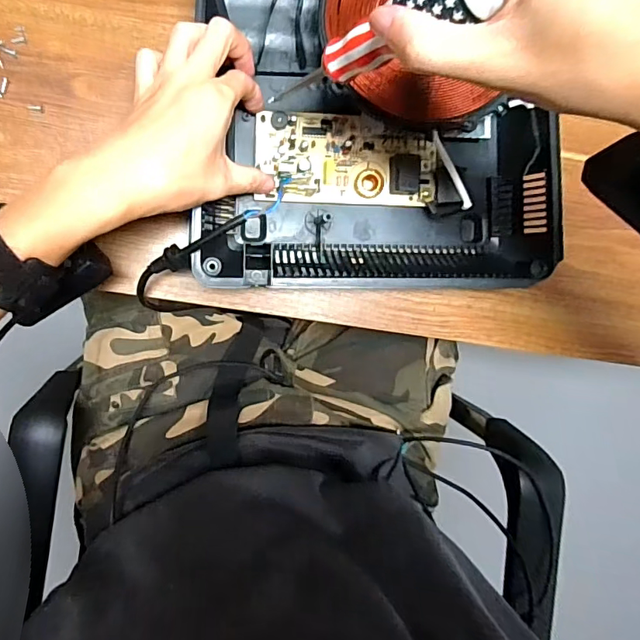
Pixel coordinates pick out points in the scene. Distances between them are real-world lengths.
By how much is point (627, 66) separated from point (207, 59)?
22.4 centimetres

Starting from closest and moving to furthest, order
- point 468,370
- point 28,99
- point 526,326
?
point 28,99 < point 526,326 < point 468,370

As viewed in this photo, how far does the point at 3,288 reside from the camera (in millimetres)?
244

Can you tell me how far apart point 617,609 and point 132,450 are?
1.530ft

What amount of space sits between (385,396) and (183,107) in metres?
0.43

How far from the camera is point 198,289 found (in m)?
0.39

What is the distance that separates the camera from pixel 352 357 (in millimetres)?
616

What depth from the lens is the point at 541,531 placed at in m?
0.55

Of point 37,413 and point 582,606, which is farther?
point 582,606

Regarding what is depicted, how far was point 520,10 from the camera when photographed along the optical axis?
0.18 m

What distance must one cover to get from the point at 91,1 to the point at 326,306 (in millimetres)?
317

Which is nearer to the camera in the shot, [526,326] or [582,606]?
[526,326]

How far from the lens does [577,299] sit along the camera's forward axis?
461 millimetres

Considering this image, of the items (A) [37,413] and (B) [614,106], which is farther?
(A) [37,413]

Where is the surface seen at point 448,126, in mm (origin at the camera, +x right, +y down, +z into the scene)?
(92, -144, 357)

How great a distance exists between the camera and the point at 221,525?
394 mm

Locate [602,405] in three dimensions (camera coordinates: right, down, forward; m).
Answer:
(0.274, 0.079, 0.545)

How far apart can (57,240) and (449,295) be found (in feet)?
1.03

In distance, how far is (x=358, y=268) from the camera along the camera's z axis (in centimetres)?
39.7

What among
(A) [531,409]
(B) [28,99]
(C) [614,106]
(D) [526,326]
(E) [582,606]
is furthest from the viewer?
(A) [531,409]

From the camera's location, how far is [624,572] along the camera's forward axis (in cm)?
49.9

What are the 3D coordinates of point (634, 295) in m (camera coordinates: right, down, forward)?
(0.272, -0.026, 0.474)
